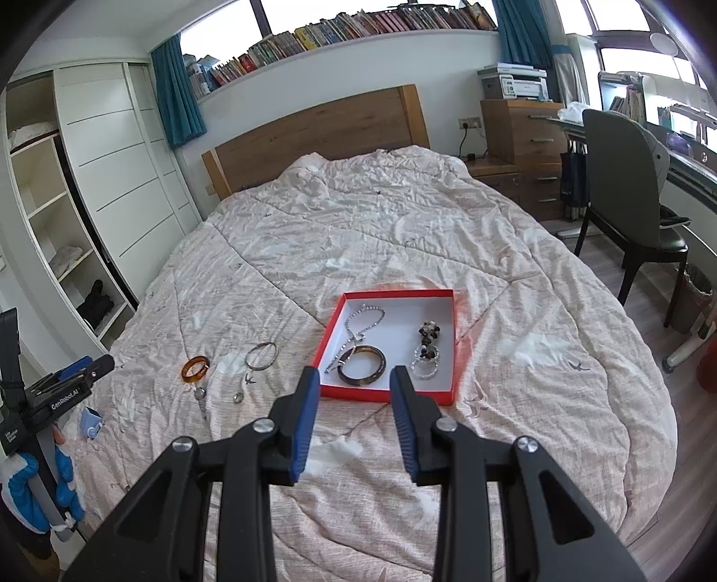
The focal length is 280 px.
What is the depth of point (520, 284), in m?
0.439
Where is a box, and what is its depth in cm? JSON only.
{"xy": [407, 308], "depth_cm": 49.9}
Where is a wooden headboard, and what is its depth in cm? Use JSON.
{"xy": [386, 118], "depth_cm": 149.3}
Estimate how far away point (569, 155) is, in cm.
103.9
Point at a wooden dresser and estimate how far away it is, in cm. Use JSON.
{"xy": [519, 134], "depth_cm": 120.5}
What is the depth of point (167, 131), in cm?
141.8
